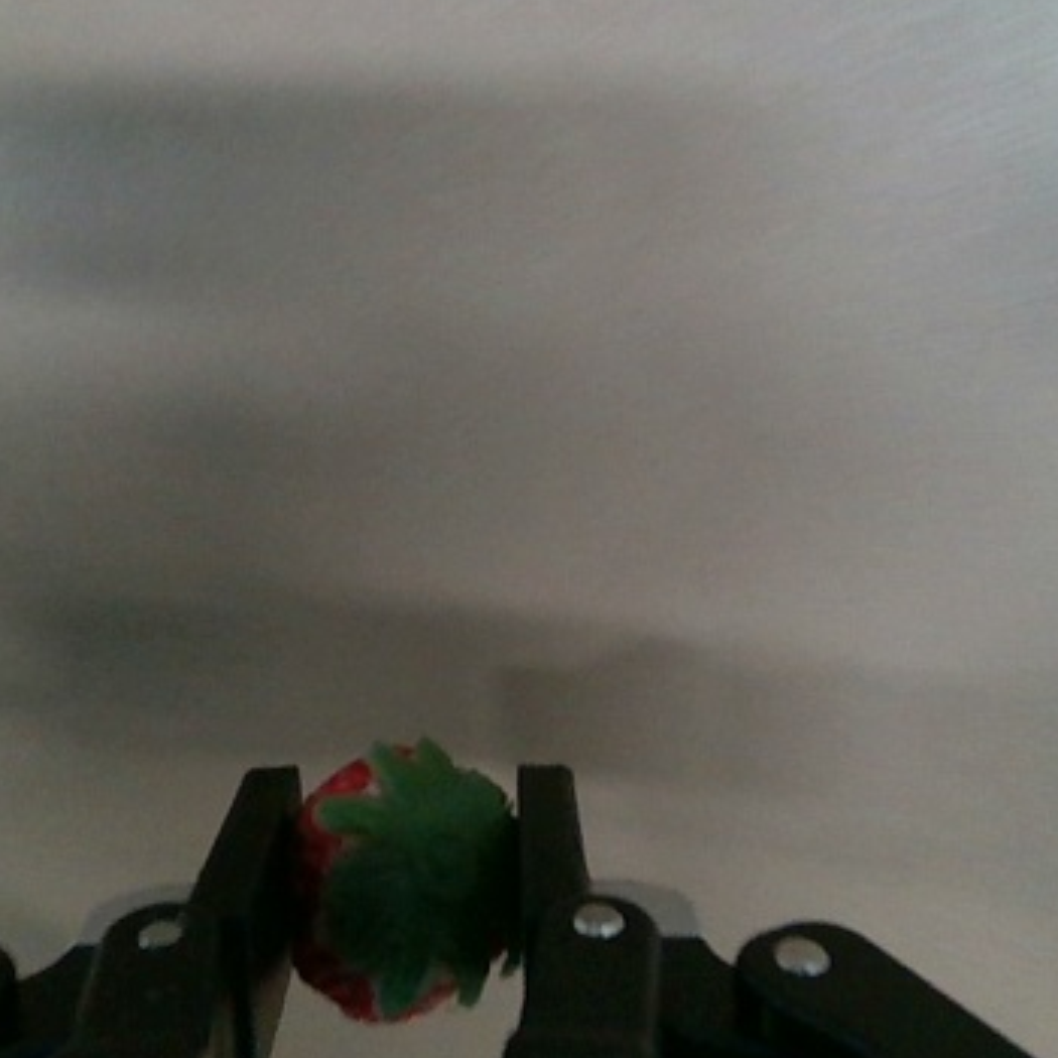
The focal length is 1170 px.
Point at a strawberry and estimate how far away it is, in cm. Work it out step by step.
Location: (397, 884)
Edge pixels: (409, 745), (409, 1020)
Span in the image = 1020 - 745 = 275 px
Actual span ~ 3.2 cm
Distance from the camera = focal length * actual span / span in the image = 1170 * 3.2 / 275 = 13.6 cm
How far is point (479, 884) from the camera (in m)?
0.137
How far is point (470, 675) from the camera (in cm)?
20.1
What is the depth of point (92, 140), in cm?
19.4
